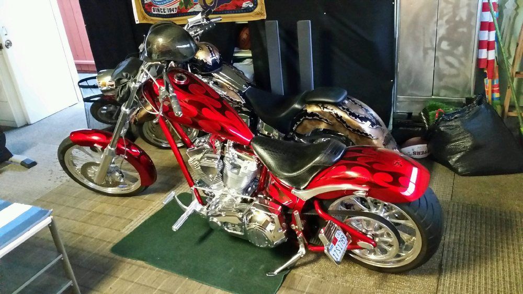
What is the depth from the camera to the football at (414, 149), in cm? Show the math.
Edge pixels: (400, 150), (429, 150)
Physical size across the view ~ 18.7 cm
Apparent size = 429 - 400 = 29 px
Focal length ~ 400 px
Distance = focal length * physical size / apparent size = 400 * 18.7 / 29 = 257.9 cm
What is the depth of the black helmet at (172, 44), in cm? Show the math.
Edge pixels: (143, 43), (196, 43)
Physical size across the view ~ 21.6 cm
Apparent size = 196 - 143 = 53 px
Distance = focal length * physical size / apparent size = 400 * 21.6 / 53 = 163.0 cm
